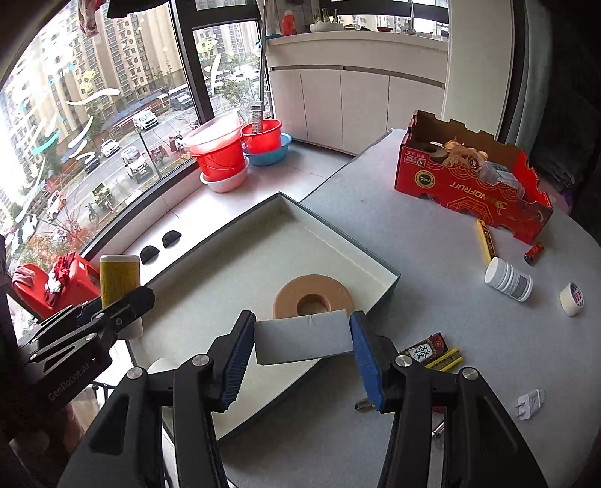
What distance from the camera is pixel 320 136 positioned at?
4.598ft

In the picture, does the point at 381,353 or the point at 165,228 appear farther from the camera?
the point at 165,228

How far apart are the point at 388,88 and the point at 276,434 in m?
1.311

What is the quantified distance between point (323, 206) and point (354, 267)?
0.123 metres

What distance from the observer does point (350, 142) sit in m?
1.292

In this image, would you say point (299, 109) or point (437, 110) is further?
point (299, 109)

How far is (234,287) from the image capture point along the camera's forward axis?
274mm

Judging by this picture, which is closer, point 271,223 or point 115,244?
point 271,223

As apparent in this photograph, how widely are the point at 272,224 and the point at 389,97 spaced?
106.7 cm

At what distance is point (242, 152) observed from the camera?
49.42 inches

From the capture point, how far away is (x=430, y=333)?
219 mm

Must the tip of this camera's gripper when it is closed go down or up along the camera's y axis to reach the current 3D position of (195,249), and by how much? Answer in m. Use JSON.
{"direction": "up", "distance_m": 0.046}

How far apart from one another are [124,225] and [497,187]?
163.2 centimetres

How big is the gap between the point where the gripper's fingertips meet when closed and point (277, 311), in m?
0.108

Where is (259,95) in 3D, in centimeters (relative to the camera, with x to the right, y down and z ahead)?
(-28.3, -104.4, 121.7)

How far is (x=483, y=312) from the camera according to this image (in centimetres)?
22.0

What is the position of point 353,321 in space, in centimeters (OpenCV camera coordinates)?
(2.5, 3.2, 11.1)

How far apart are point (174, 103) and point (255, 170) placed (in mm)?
747

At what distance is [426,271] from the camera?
10.52 inches

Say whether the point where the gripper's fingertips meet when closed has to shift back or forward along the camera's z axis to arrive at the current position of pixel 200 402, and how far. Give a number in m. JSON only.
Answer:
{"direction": "back", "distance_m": 0.076}

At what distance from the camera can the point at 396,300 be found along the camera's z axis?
9.83 inches

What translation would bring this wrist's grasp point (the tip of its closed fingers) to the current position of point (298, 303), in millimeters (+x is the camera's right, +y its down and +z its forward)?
(-6, 11, 107)

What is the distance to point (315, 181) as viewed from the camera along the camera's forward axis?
1310 mm

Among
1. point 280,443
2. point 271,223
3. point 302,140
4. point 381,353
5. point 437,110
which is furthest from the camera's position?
point 302,140

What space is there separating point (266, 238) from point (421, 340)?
0.236m

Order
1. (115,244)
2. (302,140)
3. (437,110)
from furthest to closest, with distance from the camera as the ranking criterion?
(302,140) > (115,244) > (437,110)

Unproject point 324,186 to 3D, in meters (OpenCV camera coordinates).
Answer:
(0.038, -0.122, 0.388)
